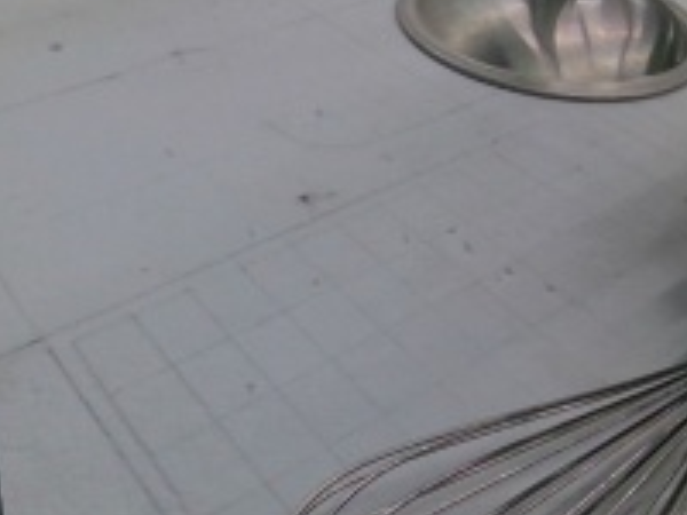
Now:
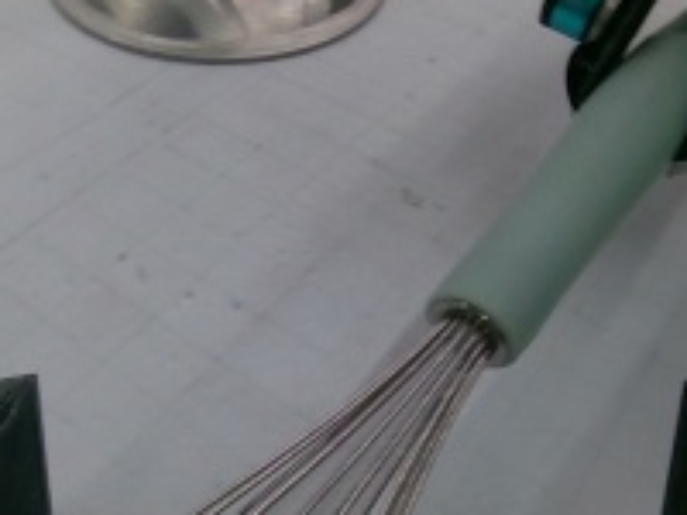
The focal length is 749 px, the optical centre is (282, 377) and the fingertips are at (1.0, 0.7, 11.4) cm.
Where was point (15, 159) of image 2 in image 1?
[364, 140]
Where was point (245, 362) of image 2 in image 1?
[557, 333]
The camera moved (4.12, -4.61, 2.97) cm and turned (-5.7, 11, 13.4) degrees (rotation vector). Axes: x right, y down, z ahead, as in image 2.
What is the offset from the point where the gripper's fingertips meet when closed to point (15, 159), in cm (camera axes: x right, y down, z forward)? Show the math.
Match in image 1: (364, 140)
Lens distortion: small
With the camera's turn undone = (364, 140) rotated by (5.7, -11, -13.4) degrees = (153, 58)
Shift in x = 153 - 15 = 138 px
Pixels from centre = 153 - 282 = -129 px
Depth = (focal length * move right - pixels from centre * move ahead) / shift = (749 * 4.12 - (-129) * 2.97) / 138 = (3085.88 - (-383.13)) / 138 = 3469.01 / 138 = 25.1 cm
Right of the camera = (x - centre x) * depth / focal length = (15 - 282) * 25.1 / 749 = -8.9 cm
Down from the camera = (y - centre y) * depth / focal length = (159 - 377) * 25.1 / 749 = -7.3 cm
From the fingertips = (right, down, depth) - fingertips = (-8.9, -7.3, 25.1) - (1.0, 0.7, 11.4) = (-9.9, -8.0, 13.7) cm
Between the fingers? no
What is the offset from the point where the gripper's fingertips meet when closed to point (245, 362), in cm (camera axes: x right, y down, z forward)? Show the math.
Match in image 1: (557, 333)
Lens distortion: small
With the camera's turn undone = (557, 333) rotated by (5.7, -11, -13.4) degrees = (381, 218)
Shift in y = 218 - 362 = -144 px
Pixels from centre = 218 - 377 = -159 px
Depth = (focal length * move down - pixels from centre * move ahead) / shift = (749 * (-4.61) - (-159) * 2.97) / (-144) = (-3452.89 - (-472.23)) / (-144) = -2980.66 / (-144) = 20.7 cm
Right of the camera = (x - centre x) * depth / focal length = (245 - 282) * 20.7 / 749 = -1.0 cm
Down from the camera = (y - centre y) * depth / focal length = (362 - 377) * 20.7 / 749 = -0.4 cm
From the fingertips = (right, down, depth) - fingertips = (-1.0, -0.4, 20.7) - (1.0, 0.7, 11.4) = (-2.0, -1.1, 9.3) cm
Between the fingers? no
